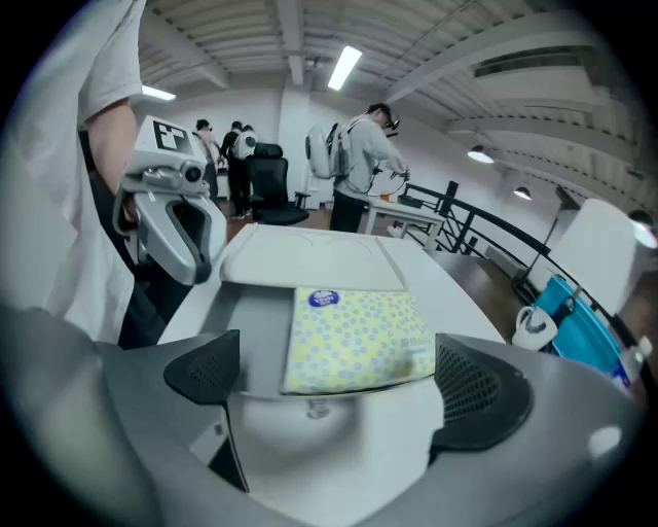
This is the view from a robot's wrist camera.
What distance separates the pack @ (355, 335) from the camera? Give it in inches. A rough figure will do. The distance between the lens and the pack @ (355, 335) is 5 in.
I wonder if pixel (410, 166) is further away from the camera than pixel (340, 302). Yes.
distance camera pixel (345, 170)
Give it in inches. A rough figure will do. Seen from the camera, pixel (345, 170) lies at a depth of 38 in.
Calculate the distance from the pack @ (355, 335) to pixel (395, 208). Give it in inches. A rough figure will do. A straight line from the pack @ (355, 335) to pixel (395, 208) would be 52 in long.
